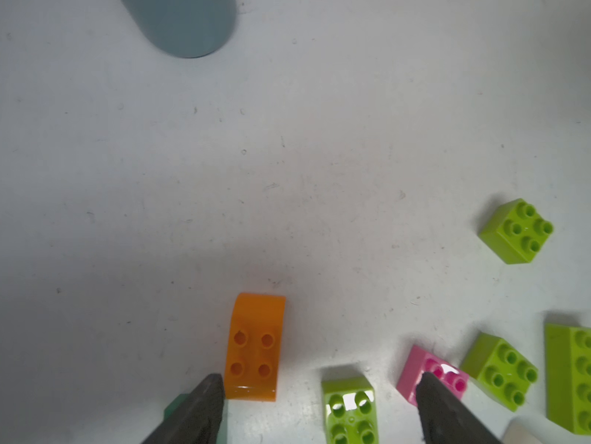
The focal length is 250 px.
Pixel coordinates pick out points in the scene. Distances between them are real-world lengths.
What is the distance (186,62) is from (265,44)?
2.50 inches

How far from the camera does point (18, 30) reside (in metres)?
0.208

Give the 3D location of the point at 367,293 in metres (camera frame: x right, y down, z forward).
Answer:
(0.053, 0.049, 0.174)

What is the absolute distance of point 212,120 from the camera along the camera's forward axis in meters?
0.198

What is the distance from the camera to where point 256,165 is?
192 mm

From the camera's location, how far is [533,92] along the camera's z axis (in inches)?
8.24

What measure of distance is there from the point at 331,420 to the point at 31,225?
9.22 inches

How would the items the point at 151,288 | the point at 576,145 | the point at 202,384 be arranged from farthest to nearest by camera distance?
the point at 576,145
the point at 151,288
the point at 202,384

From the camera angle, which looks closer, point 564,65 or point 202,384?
point 202,384

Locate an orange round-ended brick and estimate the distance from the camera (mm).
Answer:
(256, 346), 148 mm

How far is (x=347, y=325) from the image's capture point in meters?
0.169

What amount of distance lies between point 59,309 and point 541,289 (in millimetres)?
345

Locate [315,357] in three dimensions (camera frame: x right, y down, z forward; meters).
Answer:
(0.014, 0.088, 0.164)

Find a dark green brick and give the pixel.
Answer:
[176, 404]

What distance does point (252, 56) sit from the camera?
0.686 feet

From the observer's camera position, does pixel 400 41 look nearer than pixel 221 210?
No

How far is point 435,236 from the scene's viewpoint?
18.3cm

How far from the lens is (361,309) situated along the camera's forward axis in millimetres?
171

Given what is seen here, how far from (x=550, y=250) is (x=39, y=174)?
38.3 centimetres
